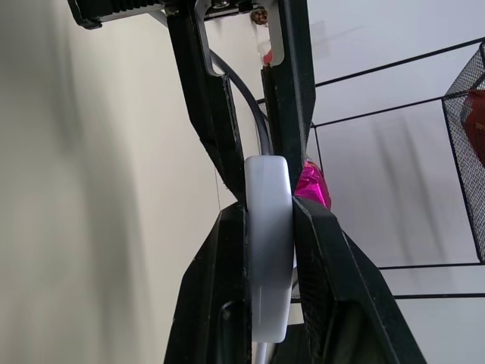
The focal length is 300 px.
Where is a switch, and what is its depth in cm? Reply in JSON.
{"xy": [269, 250], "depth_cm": 8.4}
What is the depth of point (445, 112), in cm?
52.7
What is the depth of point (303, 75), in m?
0.10
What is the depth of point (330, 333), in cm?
6.2
